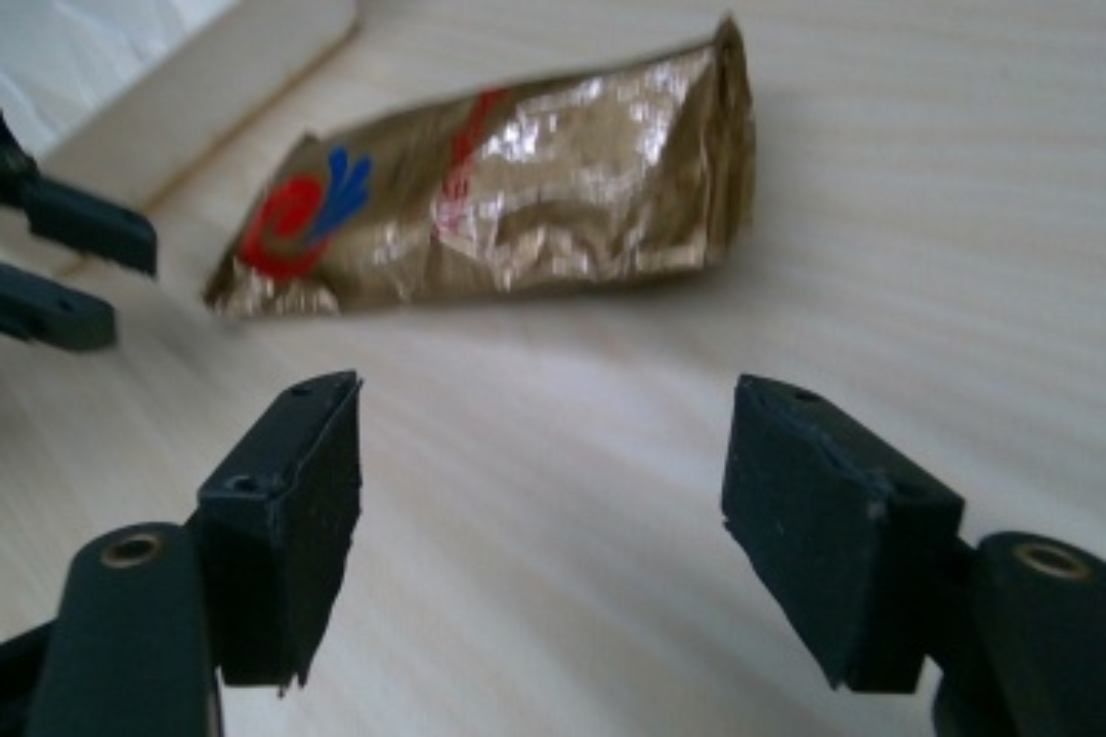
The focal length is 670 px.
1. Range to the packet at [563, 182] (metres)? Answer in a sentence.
Looking through the camera, the packet at [563, 182] is about 0.196 metres away.
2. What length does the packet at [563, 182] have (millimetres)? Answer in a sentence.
Based on the photo, the length of the packet at [563, 182] is estimated at 195 millimetres.
